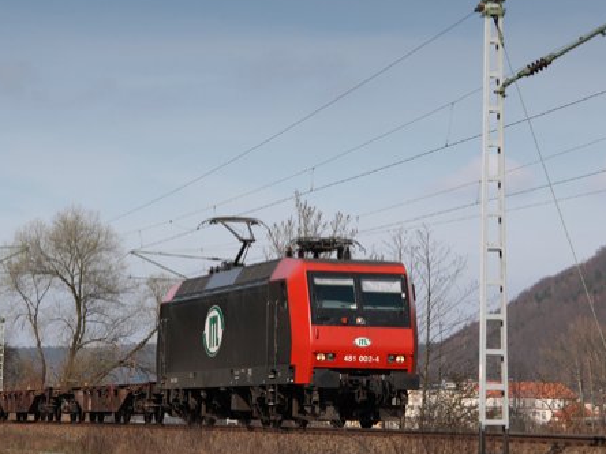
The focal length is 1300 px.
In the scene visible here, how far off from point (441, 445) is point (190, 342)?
53.3 feet

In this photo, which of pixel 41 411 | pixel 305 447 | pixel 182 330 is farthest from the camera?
pixel 41 411

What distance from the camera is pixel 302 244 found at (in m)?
31.0

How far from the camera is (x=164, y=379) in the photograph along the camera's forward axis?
37.7 meters

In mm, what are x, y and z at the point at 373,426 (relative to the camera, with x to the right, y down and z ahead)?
(1777, 5040, 32949)

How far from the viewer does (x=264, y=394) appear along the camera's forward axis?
30470 millimetres

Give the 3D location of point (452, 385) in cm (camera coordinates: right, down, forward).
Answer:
(457, 484, 3993)

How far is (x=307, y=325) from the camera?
93.2ft

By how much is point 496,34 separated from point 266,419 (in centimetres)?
1438

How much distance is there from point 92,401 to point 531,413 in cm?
1609

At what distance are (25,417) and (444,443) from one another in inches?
1724

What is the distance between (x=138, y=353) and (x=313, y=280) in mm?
45887

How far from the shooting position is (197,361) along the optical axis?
34653 millimetres

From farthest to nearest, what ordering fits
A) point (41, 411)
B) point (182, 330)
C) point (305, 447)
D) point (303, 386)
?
point (41, 411)
point (182, 330)
point (303, 386)
point (305, 447)

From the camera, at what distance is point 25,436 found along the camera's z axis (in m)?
40.1

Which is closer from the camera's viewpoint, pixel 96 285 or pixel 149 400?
pixel 149 400

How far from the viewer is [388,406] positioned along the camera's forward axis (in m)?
29.6

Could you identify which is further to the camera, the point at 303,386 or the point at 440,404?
the point at 440,404

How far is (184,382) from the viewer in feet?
117

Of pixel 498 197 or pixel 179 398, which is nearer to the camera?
pixel 498 197

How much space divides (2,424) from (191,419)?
16498mm

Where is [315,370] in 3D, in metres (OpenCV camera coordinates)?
(0.28, 3.11, 28.23)

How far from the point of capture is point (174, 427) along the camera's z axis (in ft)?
103
